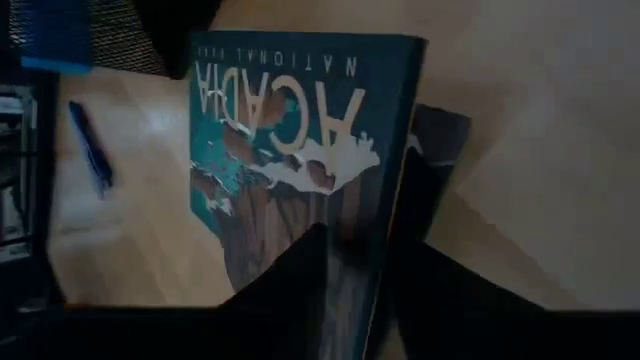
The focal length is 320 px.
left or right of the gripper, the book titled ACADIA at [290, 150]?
left
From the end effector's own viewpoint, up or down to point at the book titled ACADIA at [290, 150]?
up
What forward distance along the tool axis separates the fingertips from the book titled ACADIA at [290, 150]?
15 mm
